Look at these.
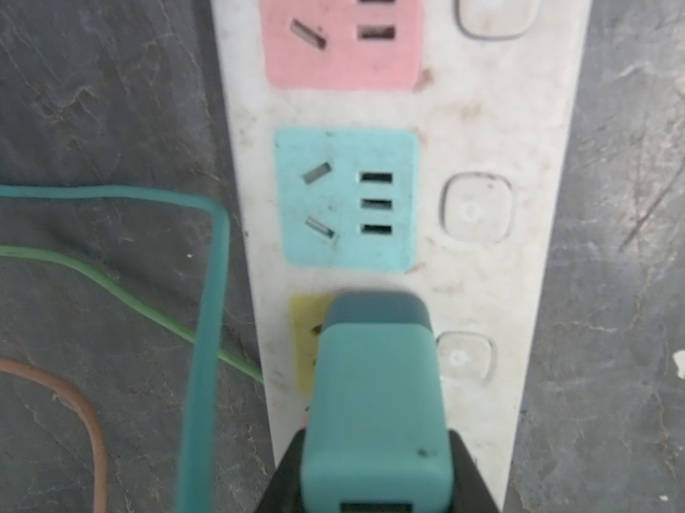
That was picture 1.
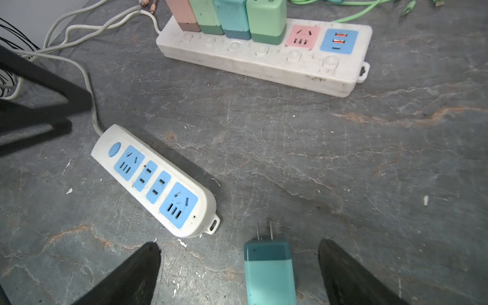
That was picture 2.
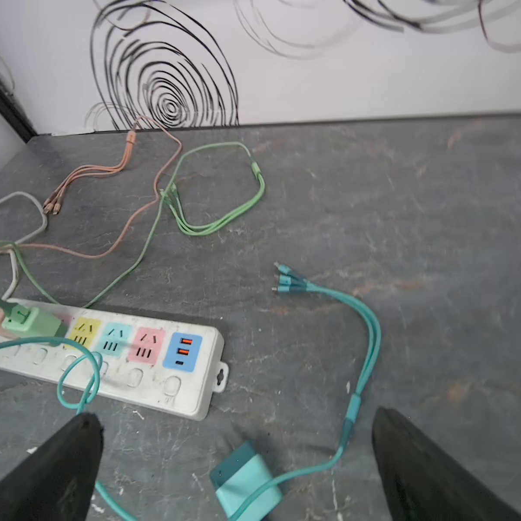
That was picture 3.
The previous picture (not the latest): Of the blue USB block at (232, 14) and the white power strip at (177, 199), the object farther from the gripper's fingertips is the blue USB block.
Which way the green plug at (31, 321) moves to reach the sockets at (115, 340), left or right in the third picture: right.
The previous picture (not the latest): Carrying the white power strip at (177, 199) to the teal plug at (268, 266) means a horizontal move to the right in the frame.
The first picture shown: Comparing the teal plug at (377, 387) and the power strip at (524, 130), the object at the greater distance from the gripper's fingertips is the power strip.
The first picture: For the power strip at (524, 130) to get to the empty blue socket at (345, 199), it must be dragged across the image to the left.
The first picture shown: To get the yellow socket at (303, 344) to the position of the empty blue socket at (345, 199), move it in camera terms 1 centimetre right, 4 centimetres up and 2 centimetres back.
